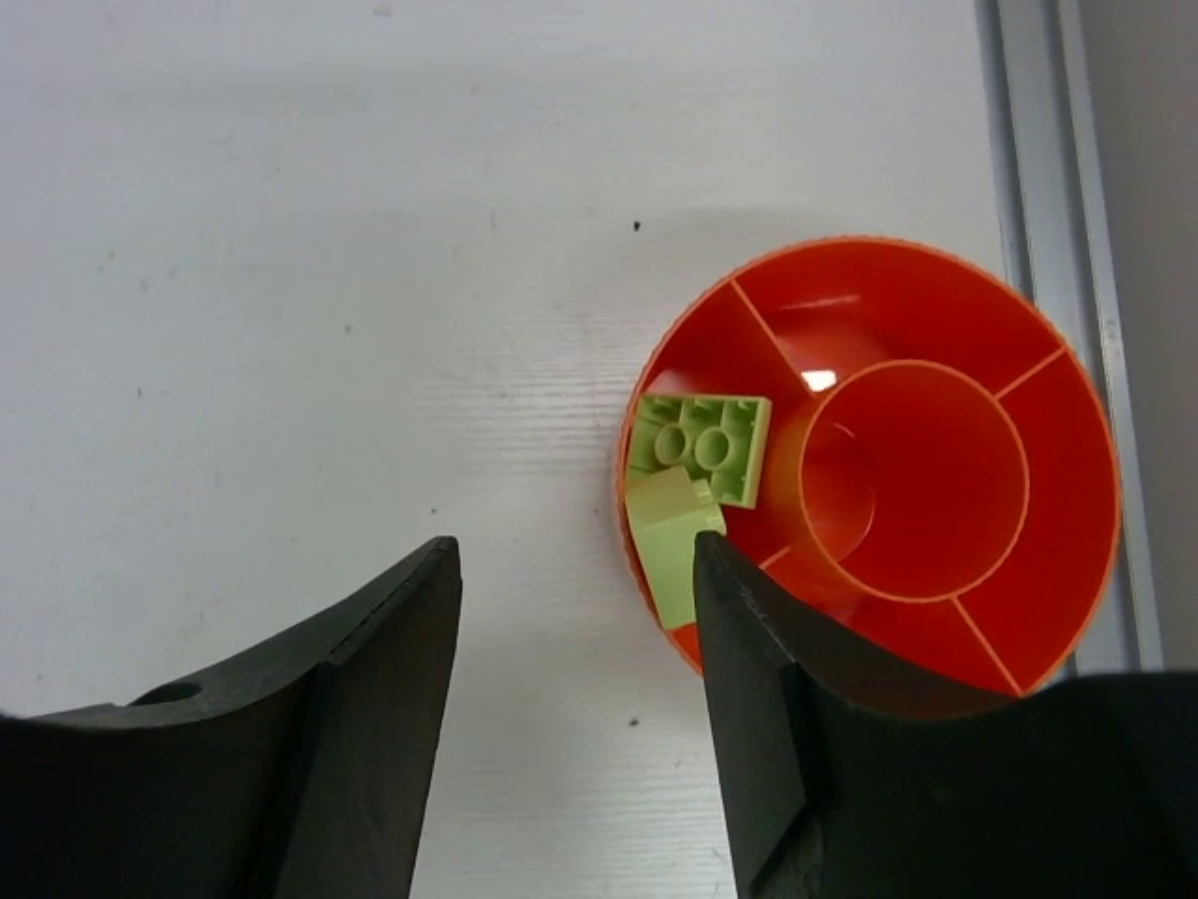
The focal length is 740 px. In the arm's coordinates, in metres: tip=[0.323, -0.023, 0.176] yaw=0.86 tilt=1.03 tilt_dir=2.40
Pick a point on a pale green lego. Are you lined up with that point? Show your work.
Pale green lego: pixel (671, 506)
Where the gripper would land if lowered straight down: (573, 560)
Error right in the image ~ 0.025 m
Error up in the image ~ 0.012 m
Image right, in the arm's axes = (cos(yaw), sin(yaw)) = (cos(0.86), sin(0.86)) = (0.652, 0.758)
Image up, in the arm's axes = (-sin(yaw), cos(yaw)) = (-0.758, 0.652)
Move = error right * image right + error up * image up = 0.025 * (0.652, 0.758) + 0.012 * (-0.758, 0.652) = (0.007, 0.027) m
Goal = tip + move = (0.323, -0.023) + (0.007, 0.027) = (0.330, 0.004) m
Distance to move = sqrt(0.007**2 + 0.027**2) = 0.028 m
Lined up (within 0.02 m)? 0.028 >= 0.02, so no
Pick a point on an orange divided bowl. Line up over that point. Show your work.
Orange divided bowl: pixel (938, 510)
Where the gripper would land if lowered straight down: (573, 560)
Error right in the image ~ 0.117 m
Error up in the image ~ 0.014 m
Image right, in the arm's axes = (cos(yaw), sin(yaw)) = (cos(0.86), sin(0.86)) = (0.652, 0.758)
Image up, in the arm's axes = (-sin(yaw), cos(yaw)) = (-0.758, 0.652)
Move = error right * image right + error up * image up = 0.117 * (0.652, 0.758) + 0.014 * (-0.758, 0.652) = (0.066, 0.098) m
Goal = tip + move = (0.323, -0.023) + (0.066, 0.098) = (0.389, 0.075) m
Distance to move = sqrt(0.066**2 + 0.098**2) = 0.118 m
Lined up before moving (within 0.02 m)? 0.118 >= 0.02, so no
